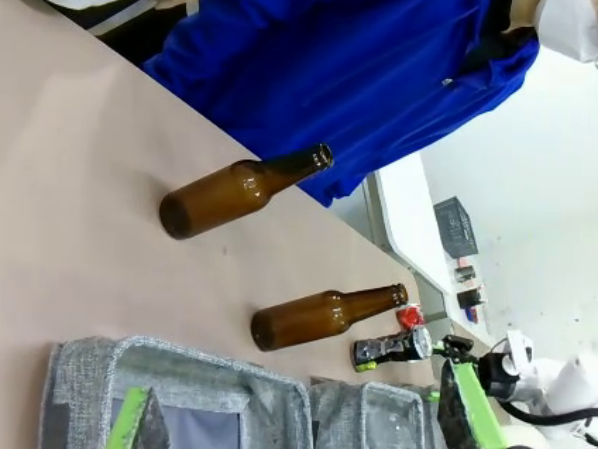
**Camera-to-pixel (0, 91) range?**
38.5cm

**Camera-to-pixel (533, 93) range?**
231.2cm

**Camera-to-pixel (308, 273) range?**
79.3cm

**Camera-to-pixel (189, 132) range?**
63.1cm

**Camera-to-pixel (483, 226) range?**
355.4cm

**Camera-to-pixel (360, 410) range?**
55.5cm

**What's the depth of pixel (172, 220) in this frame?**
52.6cm

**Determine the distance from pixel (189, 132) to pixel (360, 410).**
39.9cm

